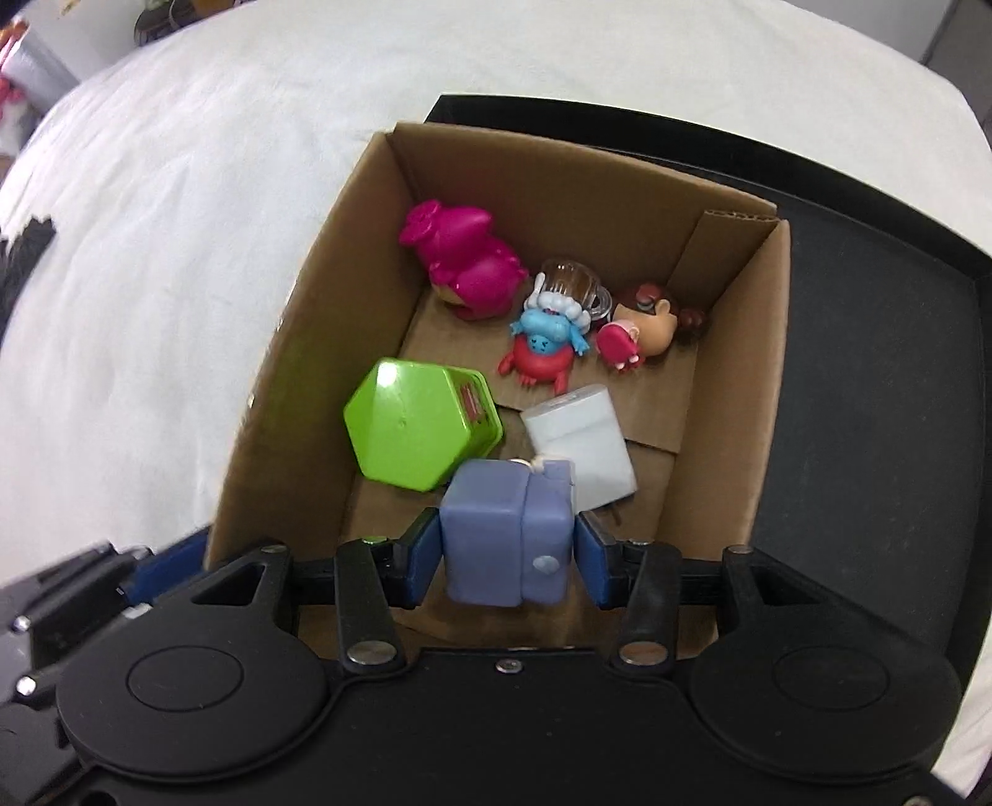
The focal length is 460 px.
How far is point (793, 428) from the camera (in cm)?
20.6
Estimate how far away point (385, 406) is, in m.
0.164
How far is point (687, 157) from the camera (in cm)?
24.0
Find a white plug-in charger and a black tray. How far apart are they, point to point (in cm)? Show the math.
White plug-in charger: pixel (576, 426), depth ~ 18.3 cm
Black tray: pixel (876, 496), depth ~ 19.2 cm
Offset across the image ~ 17.9 cm
Depth offset = 19.2 - 18.3 = 0.9 cm
Straight-line distance = sqrt(offset across the image**2 + depth offset**2) = sqrt(17.9**2 + 0.9**2) = 17.9 cm
